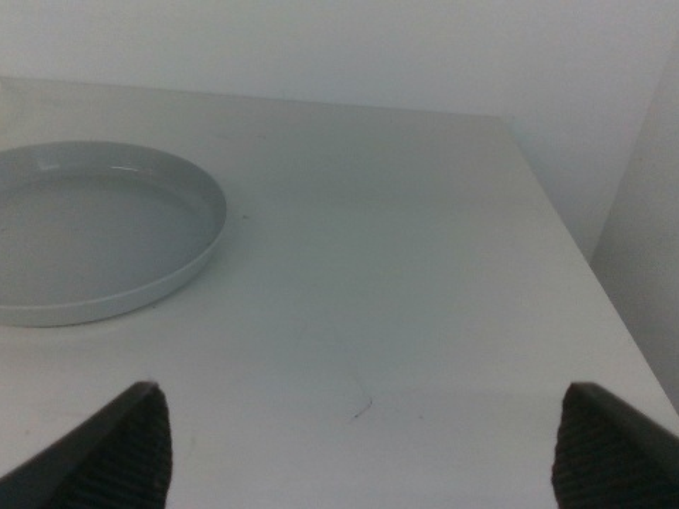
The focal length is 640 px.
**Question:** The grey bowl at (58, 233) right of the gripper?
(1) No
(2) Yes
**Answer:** (1) No

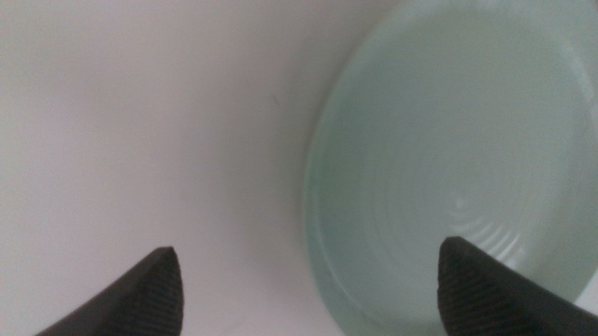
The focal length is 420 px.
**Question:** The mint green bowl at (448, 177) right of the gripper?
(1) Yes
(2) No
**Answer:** (1) Yes

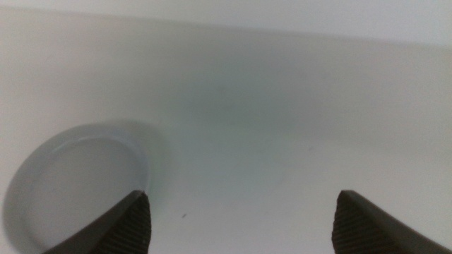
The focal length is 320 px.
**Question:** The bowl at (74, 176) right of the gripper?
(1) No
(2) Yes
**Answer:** (1) No

